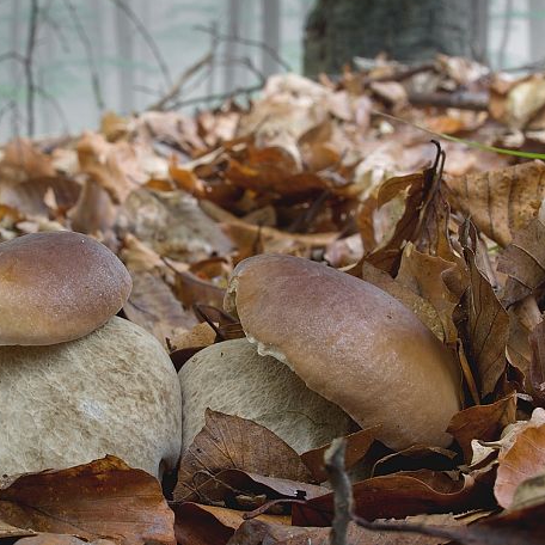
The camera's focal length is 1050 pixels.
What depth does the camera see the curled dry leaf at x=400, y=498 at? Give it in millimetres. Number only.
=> 296
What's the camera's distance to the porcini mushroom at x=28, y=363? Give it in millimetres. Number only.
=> 340
